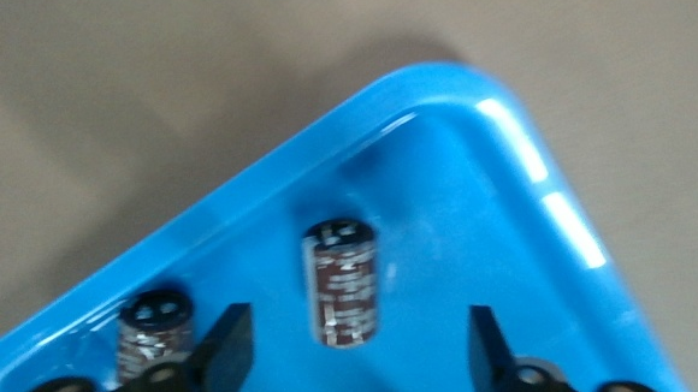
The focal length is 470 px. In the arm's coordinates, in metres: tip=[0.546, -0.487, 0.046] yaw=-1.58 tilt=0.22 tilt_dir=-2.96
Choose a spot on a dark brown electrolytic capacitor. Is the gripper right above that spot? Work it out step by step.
Dark brown electrolytic capacitor: at (339, 281)
Going straight down, the gripper lands at: (360, 297)
Offset right in the image ≈ -0.008 m
Offset up in the image ≈ 0.008 m
Image right, in the arm's axes = (cos(yaw), sin(yaw)) = (cos(-1.58), sin(-1.58)) = (-0.009, -1.000)
Image up, in the arm's axes = (-sin(yaw), cos(yaw)) = (1.000, -0.009)
Move = offset right · image right + offset up · image up = -0.008 · (-0.009, -1.000) + 0.008 · (1.000, -0.009) = (0.008, 0.008) m
New position = tip + move = (0.546, -0.487) + (0.008, 0.008) = (0.554, -0.479) m
Length of the move = √(0.008² + 0.008²) = 0.011 m
Lined up (within 0.02 m)? 0.011 < 0.02, so yes
